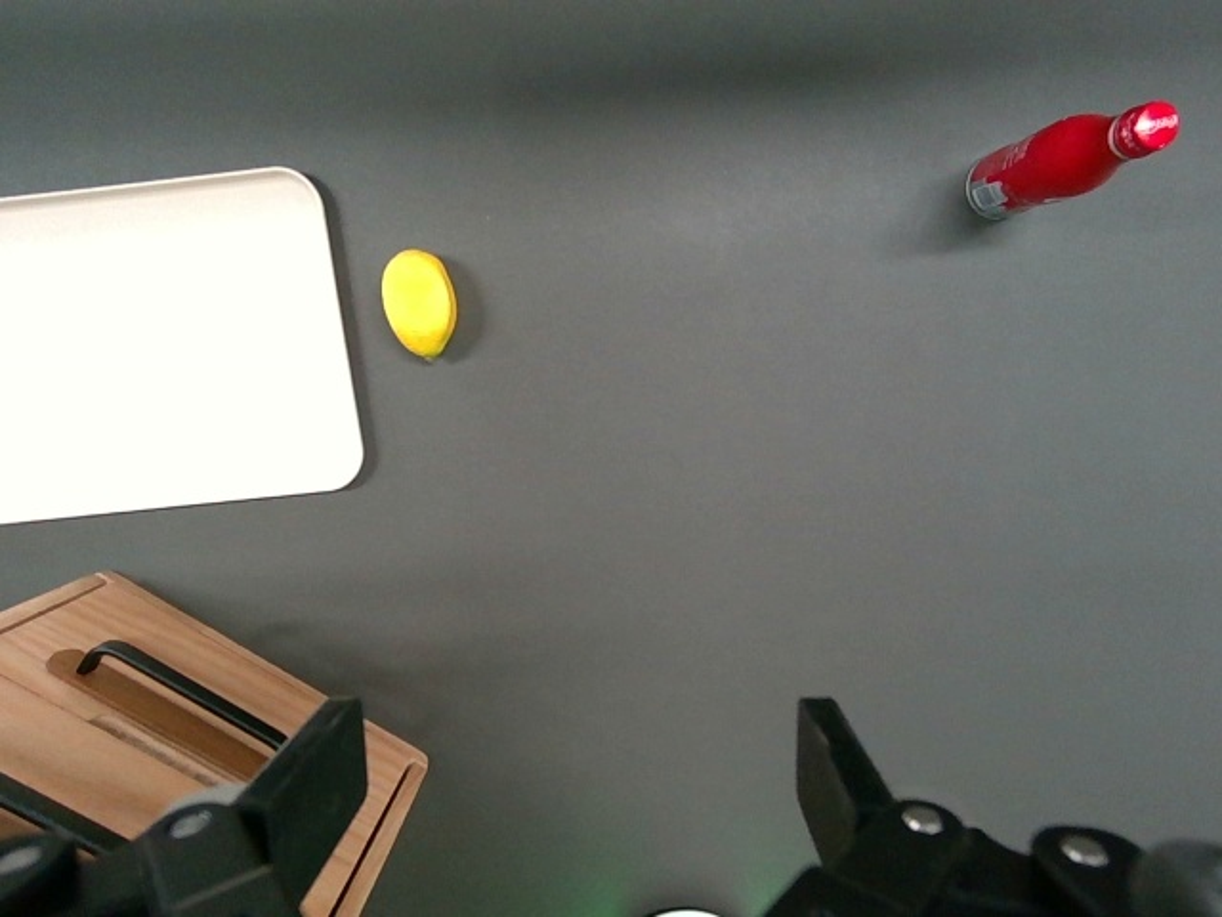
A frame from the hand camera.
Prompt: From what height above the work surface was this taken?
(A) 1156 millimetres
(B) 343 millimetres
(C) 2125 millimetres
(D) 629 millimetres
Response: (D)

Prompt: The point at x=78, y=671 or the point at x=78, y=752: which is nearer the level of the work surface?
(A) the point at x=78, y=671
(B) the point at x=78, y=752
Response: (A)

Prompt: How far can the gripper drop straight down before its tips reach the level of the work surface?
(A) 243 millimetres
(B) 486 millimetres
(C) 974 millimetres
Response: (B)

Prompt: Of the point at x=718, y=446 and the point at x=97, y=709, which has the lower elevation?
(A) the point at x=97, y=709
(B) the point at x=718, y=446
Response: (B)

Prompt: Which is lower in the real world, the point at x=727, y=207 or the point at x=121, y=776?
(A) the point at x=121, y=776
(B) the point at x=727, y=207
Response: (B)

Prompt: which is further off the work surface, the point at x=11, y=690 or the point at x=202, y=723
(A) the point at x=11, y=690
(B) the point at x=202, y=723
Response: (A)

